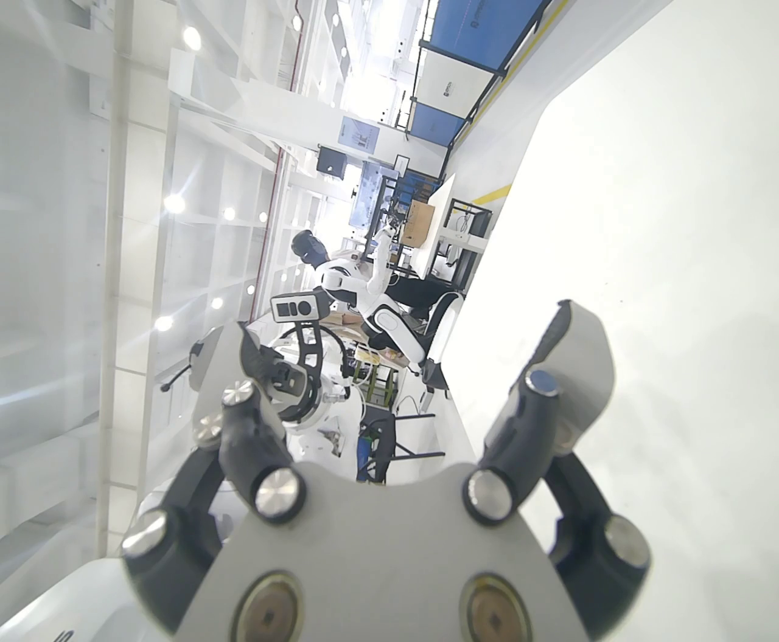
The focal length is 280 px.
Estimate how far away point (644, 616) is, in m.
0.17
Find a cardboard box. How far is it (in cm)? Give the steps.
Position in the image: (420, 213)
Endpoints: (410, 247), (424, 203)
Size in pixels = √((424 - 410)² + (247 - 203)²) = 46 px
Physical size ≈ 29.1 cm
Distance from the camera = focal length · physical size / size in pixels = 280 · 29.1 / 46 = 177.1 cm
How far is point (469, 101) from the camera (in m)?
3.73
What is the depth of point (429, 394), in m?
2.94
